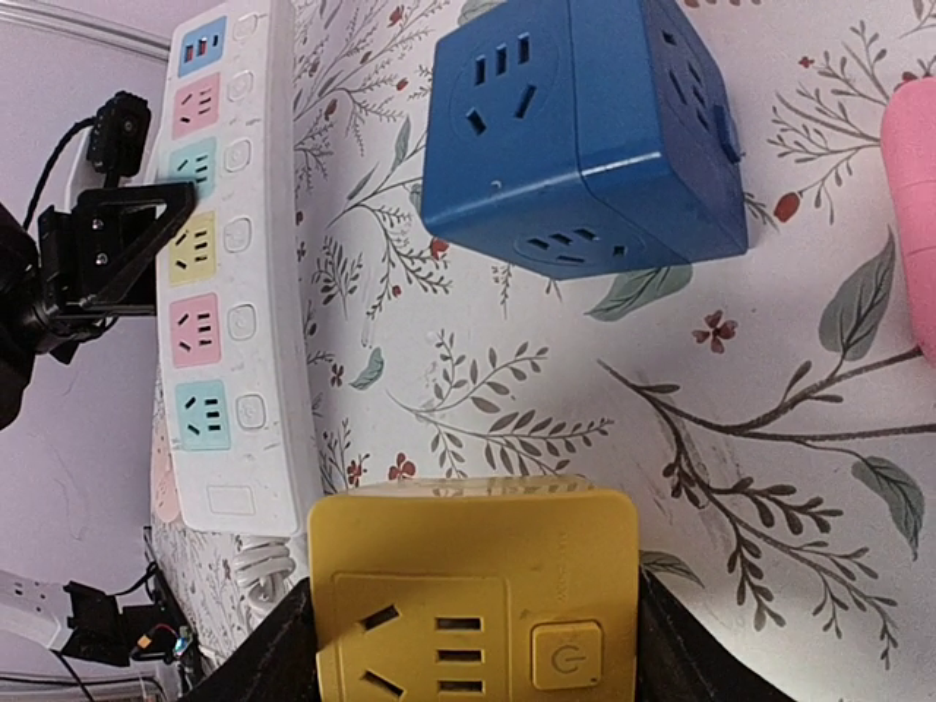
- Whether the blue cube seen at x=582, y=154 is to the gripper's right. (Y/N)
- Y
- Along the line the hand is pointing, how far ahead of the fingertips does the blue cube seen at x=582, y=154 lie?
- Around 1.0 inches
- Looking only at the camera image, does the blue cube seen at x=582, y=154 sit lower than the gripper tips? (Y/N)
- N
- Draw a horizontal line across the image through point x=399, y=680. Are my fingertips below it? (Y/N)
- N
